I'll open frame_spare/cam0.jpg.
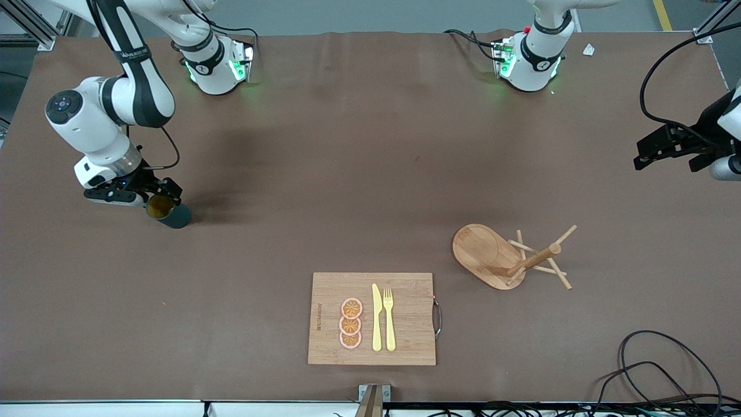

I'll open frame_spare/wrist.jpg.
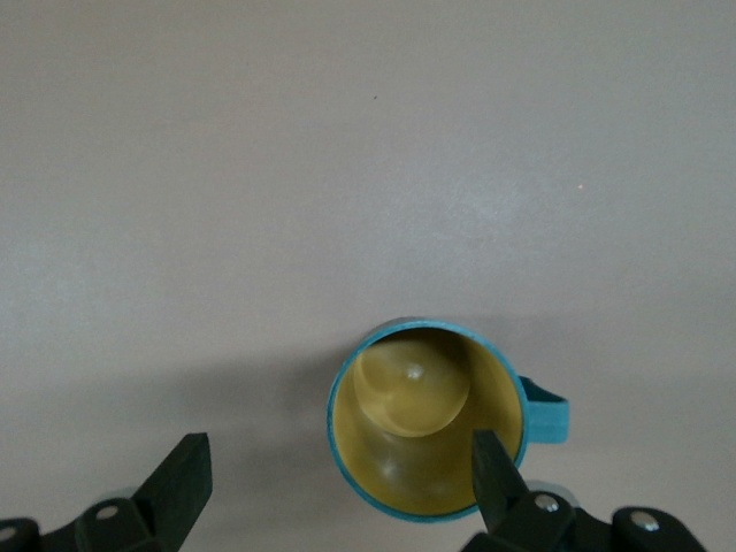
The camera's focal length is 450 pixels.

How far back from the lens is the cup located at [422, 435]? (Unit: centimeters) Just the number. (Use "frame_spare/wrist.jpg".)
26.6

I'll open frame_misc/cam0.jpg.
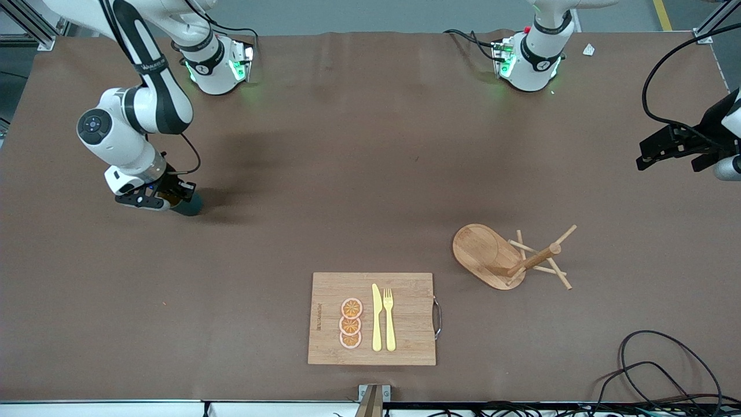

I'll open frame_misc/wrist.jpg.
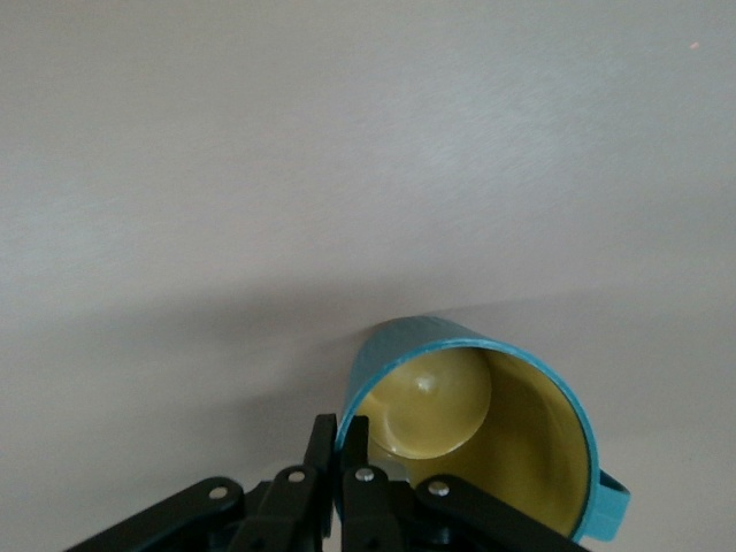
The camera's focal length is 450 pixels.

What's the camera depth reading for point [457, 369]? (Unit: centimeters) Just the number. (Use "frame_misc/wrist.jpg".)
21.2

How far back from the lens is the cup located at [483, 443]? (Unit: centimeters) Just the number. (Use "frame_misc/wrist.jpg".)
20.3

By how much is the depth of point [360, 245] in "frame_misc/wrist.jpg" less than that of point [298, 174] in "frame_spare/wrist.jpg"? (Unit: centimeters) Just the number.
4.6

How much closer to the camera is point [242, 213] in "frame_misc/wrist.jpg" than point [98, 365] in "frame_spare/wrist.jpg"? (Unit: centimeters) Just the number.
4.9

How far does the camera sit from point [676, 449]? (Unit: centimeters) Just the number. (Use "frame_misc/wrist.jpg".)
24.0

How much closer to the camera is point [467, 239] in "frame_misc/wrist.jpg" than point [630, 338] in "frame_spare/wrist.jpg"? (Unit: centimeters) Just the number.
3.8

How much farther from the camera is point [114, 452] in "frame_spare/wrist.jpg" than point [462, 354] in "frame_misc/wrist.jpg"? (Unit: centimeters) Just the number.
6.5

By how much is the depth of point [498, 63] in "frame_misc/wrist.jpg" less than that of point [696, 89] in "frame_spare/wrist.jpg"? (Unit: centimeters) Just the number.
5.1

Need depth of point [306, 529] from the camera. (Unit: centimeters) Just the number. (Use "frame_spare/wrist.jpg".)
27.1

